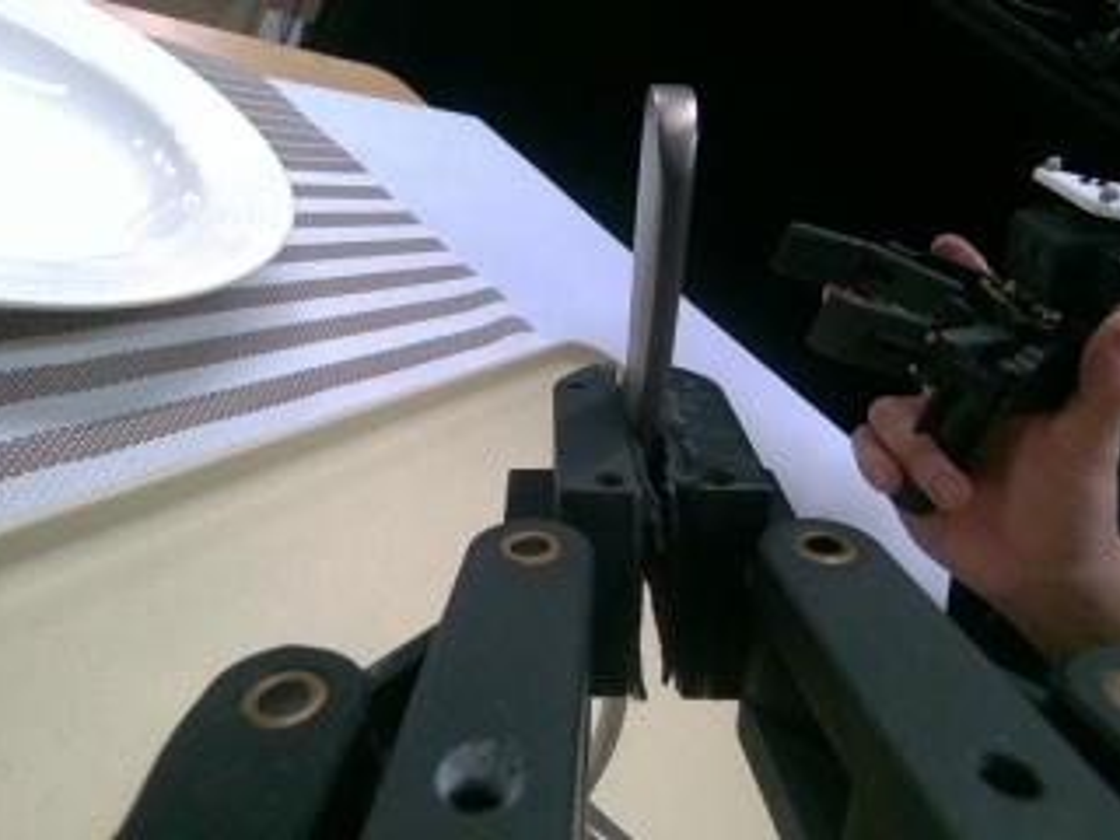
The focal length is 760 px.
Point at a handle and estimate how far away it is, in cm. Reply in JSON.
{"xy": [663, 246], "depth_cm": 8.4}
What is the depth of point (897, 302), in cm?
35.4
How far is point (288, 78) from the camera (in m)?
0.515
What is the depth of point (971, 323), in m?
0.316
